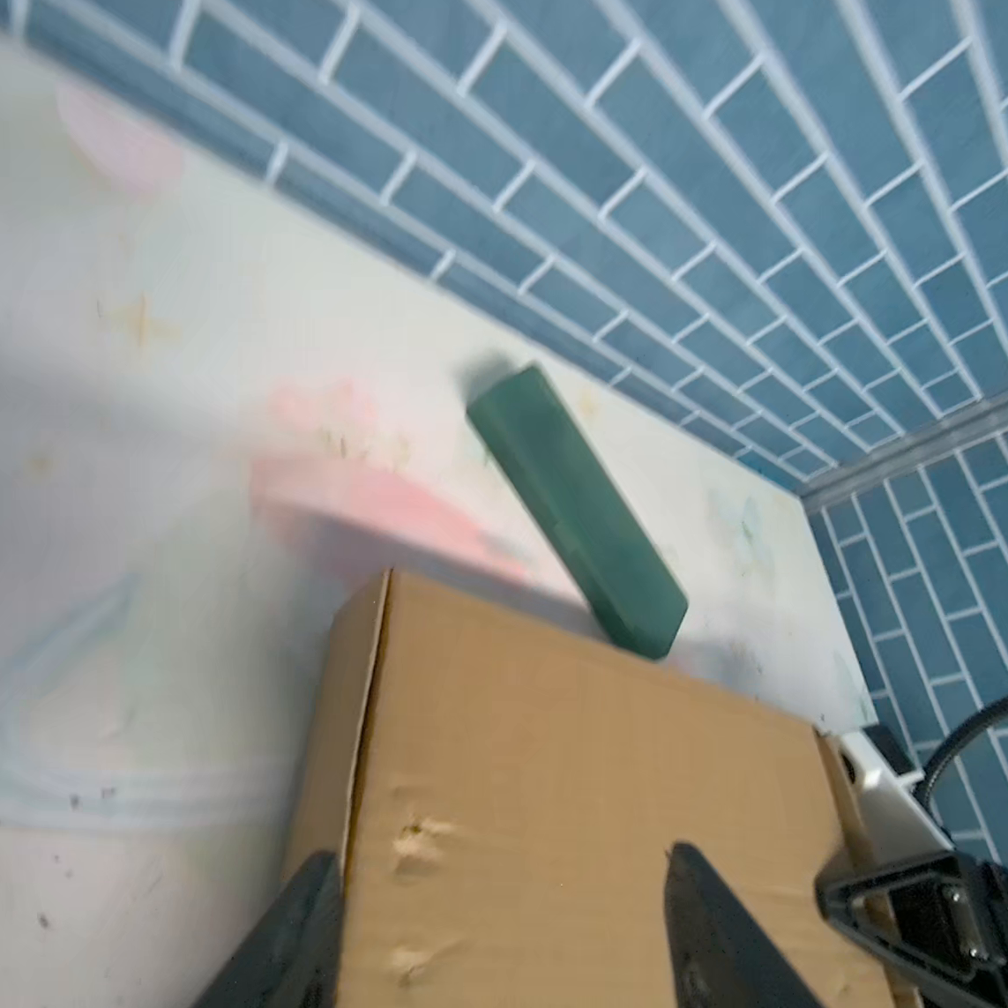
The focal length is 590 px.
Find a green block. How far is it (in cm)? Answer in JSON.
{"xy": [576, 510], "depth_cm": 38.0}
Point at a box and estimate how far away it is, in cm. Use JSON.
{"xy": [589, 823], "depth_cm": 22.1}
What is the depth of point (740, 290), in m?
0.50
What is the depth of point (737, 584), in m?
0.56
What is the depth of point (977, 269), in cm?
51.4
